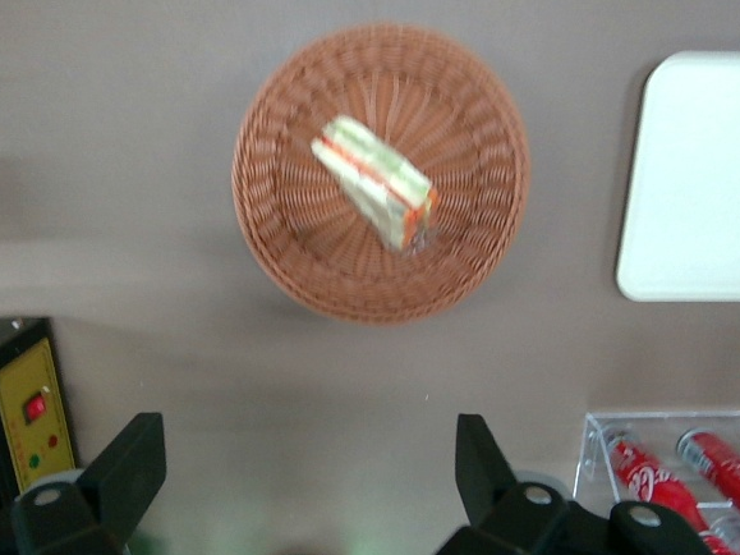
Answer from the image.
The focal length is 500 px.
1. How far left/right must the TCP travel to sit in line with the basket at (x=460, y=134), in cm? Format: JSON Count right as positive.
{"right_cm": 12.9}
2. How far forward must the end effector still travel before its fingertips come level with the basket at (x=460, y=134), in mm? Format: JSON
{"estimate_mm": 382}
